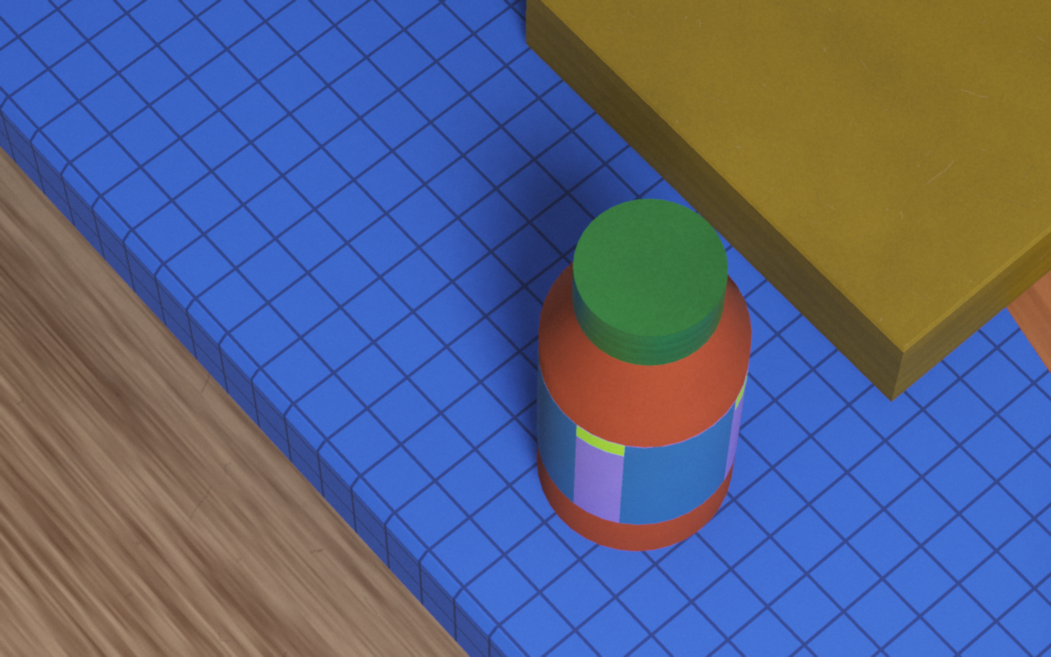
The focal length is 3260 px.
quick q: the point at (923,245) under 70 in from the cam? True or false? True
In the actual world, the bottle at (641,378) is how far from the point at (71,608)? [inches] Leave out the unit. 37.5
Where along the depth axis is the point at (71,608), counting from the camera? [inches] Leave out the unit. 61.1
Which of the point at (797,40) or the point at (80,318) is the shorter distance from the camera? point at (797,40)
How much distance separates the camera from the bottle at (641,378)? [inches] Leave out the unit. 25.1
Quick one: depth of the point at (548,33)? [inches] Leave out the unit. 29.2
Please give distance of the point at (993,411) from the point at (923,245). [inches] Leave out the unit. 1.6
